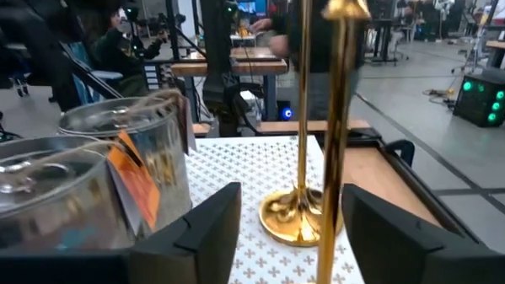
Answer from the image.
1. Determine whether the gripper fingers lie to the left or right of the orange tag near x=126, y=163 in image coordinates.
right
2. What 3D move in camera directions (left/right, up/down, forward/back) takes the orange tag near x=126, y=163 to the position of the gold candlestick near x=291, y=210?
9.2 centimeters right; 4.0 centimeters down; 6.7 centimeters forward
